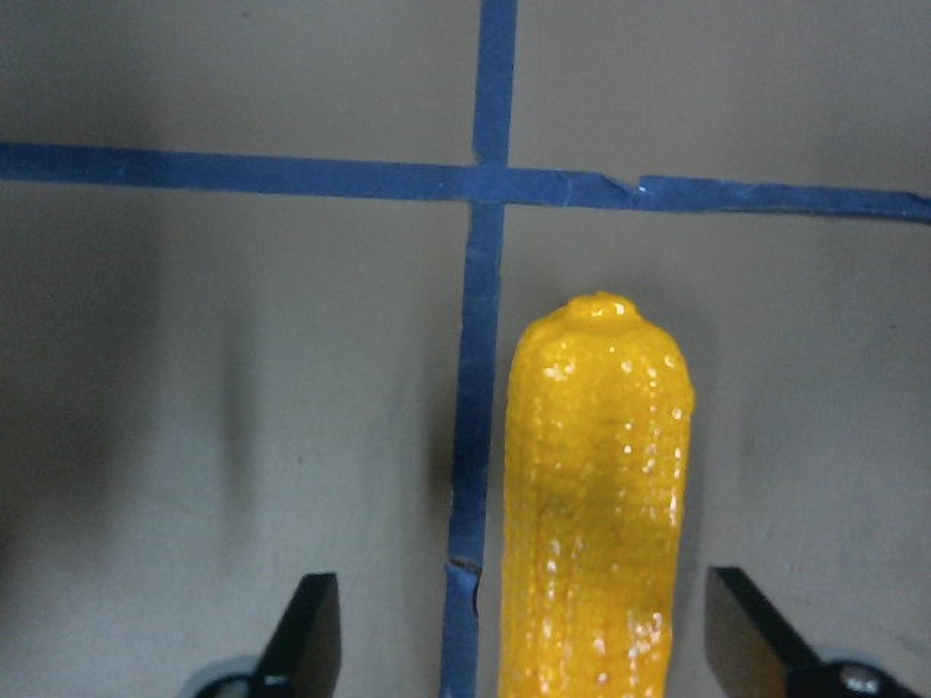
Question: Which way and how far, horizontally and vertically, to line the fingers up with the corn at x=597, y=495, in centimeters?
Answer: 1.7 right, 2.7 up

